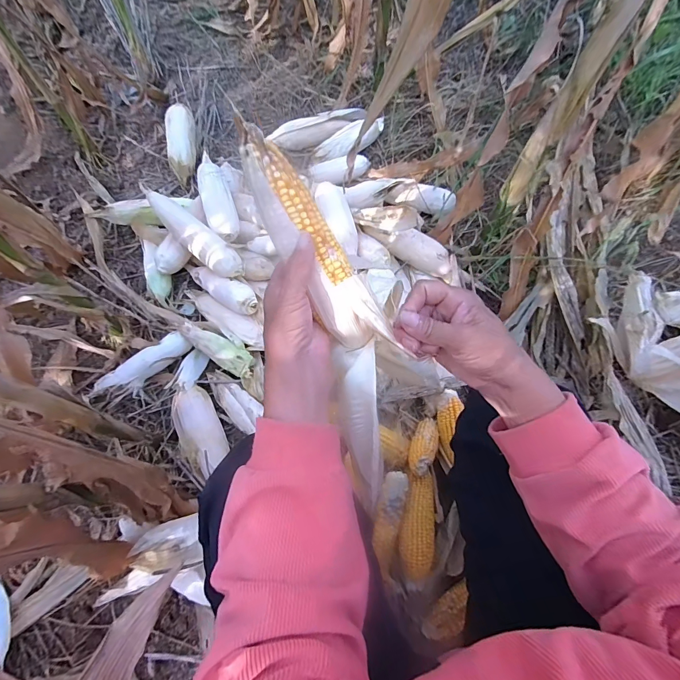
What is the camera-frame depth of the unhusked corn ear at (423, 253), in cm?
75.3
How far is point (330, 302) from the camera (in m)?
0.317
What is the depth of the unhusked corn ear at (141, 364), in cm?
71.1
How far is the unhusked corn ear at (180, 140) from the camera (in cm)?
93.3
